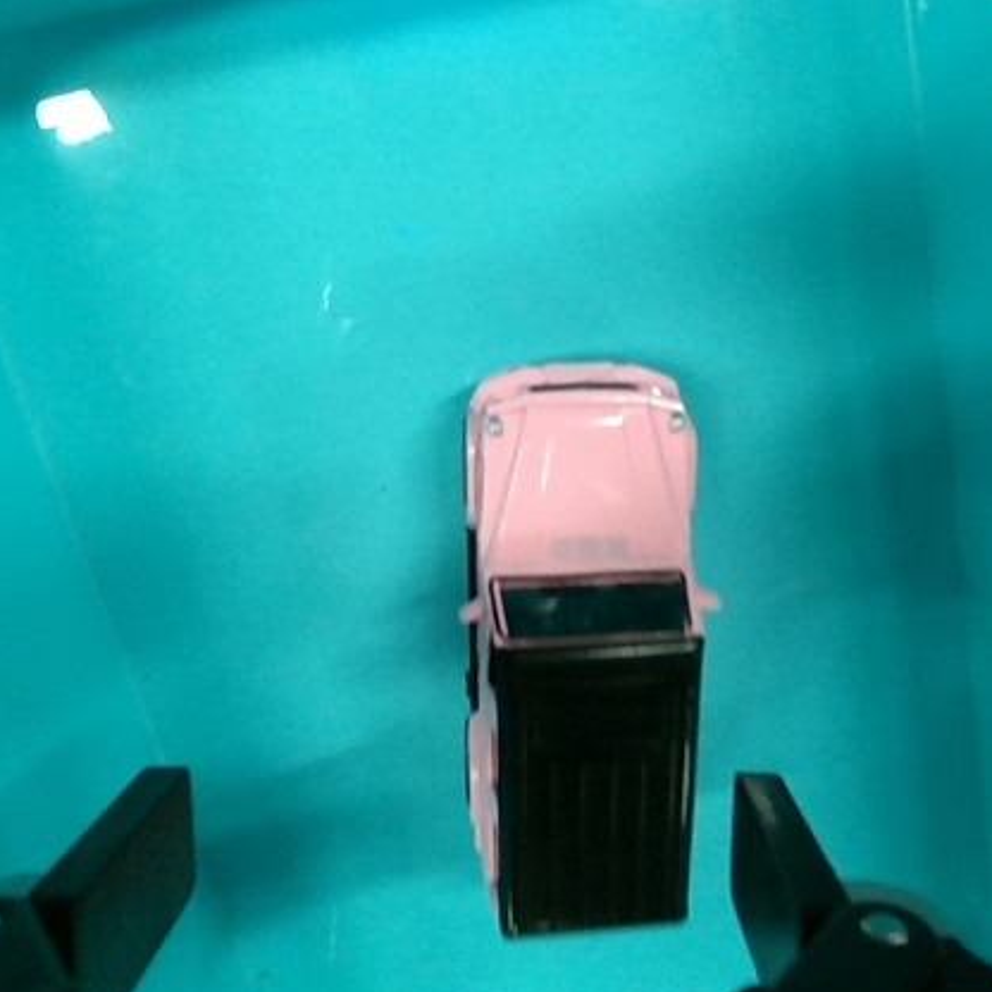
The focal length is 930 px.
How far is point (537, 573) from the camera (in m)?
0.200
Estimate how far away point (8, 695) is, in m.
0.184
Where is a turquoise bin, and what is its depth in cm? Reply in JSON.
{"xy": [175, 189], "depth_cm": 20.3}
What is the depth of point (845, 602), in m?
0.247
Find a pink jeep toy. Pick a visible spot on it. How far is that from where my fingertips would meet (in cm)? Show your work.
Where the fingertips would meet: at (471, 792), depth: about 16.4 cm
Pink jeep toy: at (583, 614), depth: about 19.4 cm
Ahead = object depth - fingertip depth = 19.4 - 16.4 = 3.0 cm
Right of the fingertips: about 2.1 cm
Down from the fingertips: about -2.7 cm
Total distance = sqrt(ahead^2 + right^2 + down^2) = sqrt(3.0^2 + 2.1^2 + (-2.7)^2) = 4.5 cm
